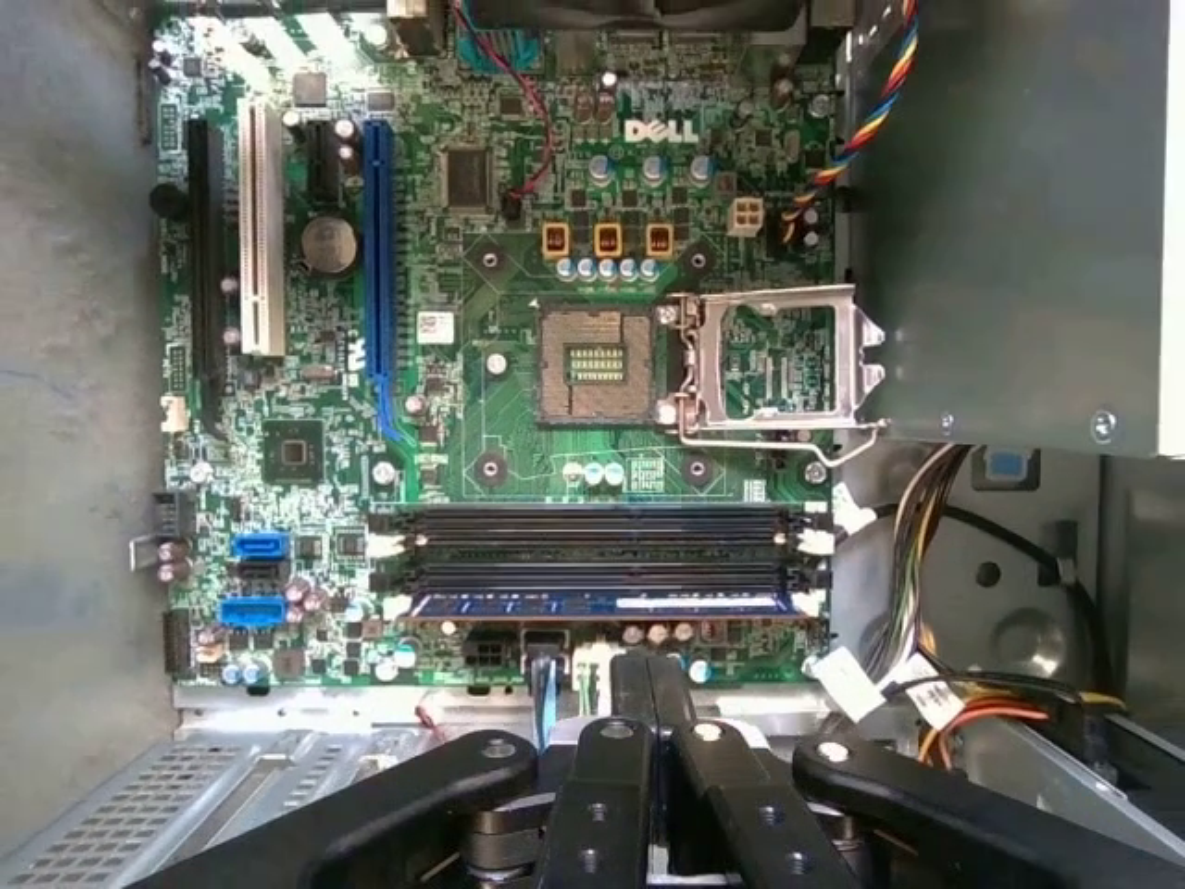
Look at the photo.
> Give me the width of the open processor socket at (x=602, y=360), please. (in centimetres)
4.0cm wide.
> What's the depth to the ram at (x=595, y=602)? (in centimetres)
Approximately 25.3cm.
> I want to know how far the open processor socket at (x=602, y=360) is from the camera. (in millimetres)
Its depth is about 266mm.
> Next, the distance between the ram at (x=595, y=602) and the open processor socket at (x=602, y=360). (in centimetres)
They're about 8.6cm apart.
